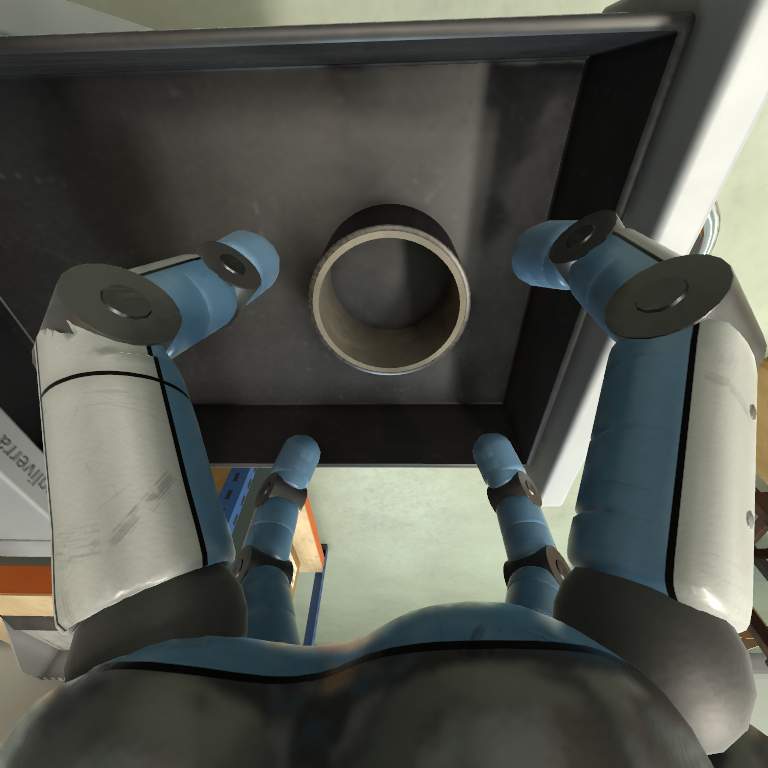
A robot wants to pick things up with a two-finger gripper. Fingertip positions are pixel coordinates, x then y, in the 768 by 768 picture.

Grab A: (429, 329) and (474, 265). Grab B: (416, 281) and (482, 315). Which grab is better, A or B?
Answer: B

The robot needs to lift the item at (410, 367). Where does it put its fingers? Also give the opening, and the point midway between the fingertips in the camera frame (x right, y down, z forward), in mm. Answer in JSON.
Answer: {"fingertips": [[310, 274], [470, 269]], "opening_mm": 90, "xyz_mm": [3, -63, 197]}

